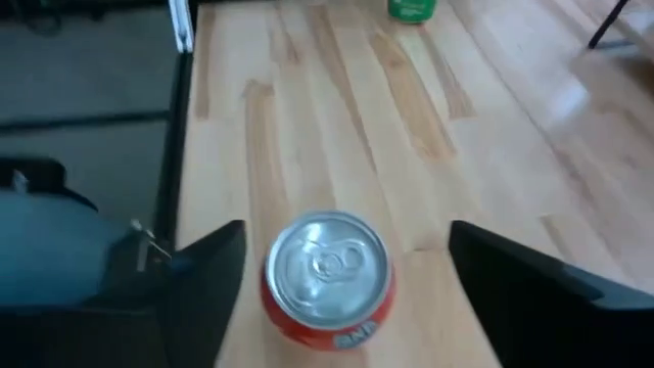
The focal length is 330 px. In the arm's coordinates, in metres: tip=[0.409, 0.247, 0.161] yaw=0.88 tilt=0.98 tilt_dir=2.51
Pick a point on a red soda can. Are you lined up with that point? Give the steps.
Red soda can: at (329, 274)
Spot straight below the gripper: (357, 281)
Offset right in the image ≈ -0.012 m
Offset up in the image ≈ 0.003 m
Image right, in the arm's axes = (cos(yaw), sin(yaw)) = (cos(0.88), sin(0.88)) = (0.637, 0.771)
Image up, in the arm's axes = (-sin(yaw), cos(yaw)) = (-0.771, 0.637)
Move = offset right × image right + offset up × image up = -0.012 × (0.637, 0.771) + 0.003 × (-0.771, 0.637) = (-0.010, -0.007) m
New position = tip + move = (0.409, 0.247) + (-0.010, -0.007) = (0.399, 0.240) m
Distance to move = √((-0.010)² + (-0.007)²) = 0.012 m
Lined up (within 0.02 m)? 0.012 < 0.02, so yes
